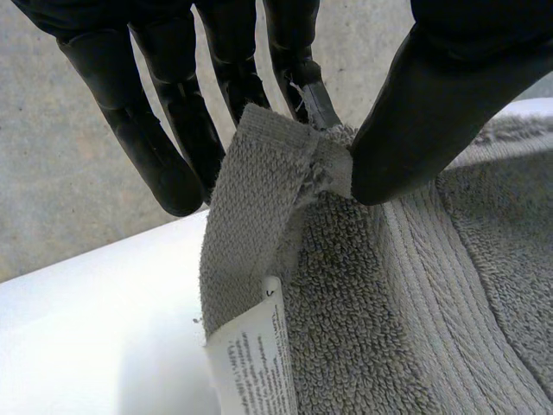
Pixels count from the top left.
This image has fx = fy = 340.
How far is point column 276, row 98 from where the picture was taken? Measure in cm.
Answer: Estimated at 58.8 cm.
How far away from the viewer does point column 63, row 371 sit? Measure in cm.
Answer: 27.2 cm or so.
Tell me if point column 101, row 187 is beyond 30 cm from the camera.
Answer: yes
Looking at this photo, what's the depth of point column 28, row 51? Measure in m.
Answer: It's 0.436 m away.
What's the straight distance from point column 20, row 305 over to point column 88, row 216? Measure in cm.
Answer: Roughly 15.3 cm in a straight line.
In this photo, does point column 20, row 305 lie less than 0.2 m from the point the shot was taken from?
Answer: no
